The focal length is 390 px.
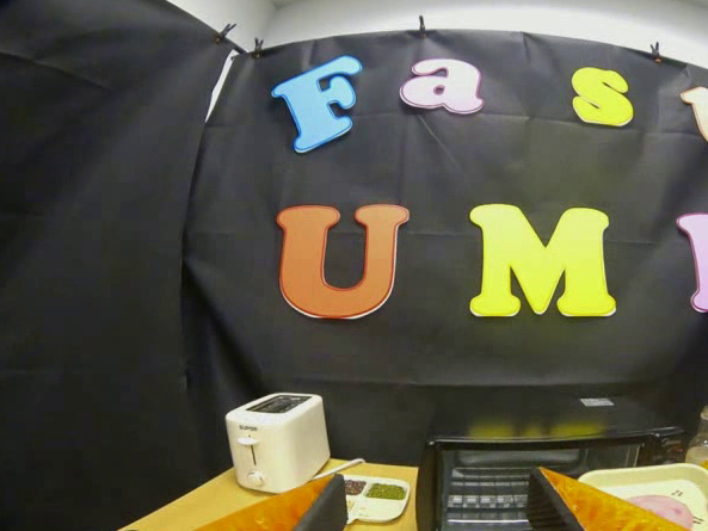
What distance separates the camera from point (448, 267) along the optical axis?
834 millimetres

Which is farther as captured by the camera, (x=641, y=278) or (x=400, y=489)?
(x=641, y=278)

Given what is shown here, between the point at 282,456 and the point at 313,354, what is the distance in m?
0.343

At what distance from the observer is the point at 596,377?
68.3 cm

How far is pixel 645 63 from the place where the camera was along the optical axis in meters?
0.776

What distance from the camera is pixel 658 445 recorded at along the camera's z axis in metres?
0.279

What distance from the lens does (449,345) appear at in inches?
31.29

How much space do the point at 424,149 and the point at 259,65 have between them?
0.653m

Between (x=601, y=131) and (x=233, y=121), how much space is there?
39.67 inches

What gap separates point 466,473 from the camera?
0.515 m

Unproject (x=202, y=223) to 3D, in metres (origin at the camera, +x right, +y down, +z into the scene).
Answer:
(-0.411, -0.135, 0.964)

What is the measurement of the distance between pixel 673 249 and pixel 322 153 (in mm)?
927

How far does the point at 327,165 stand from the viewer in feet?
3.092

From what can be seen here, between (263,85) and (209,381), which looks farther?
(263,85)

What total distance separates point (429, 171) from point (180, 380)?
84.4 cm

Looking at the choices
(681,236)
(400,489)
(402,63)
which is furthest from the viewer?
(402,63)

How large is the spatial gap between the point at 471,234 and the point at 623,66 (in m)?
0.817

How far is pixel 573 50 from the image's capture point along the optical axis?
0.836 metres

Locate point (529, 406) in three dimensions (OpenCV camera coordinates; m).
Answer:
(0.261, 0.242, 0.495)

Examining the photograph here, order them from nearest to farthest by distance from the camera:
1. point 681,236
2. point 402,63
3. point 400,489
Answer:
point 400,489 → point 681,236 → point 402,63

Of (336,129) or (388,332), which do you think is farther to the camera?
(336,129)

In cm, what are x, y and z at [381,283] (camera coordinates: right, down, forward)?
(6.1, 4.6, 85.9)

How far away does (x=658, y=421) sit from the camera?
12.90 inches
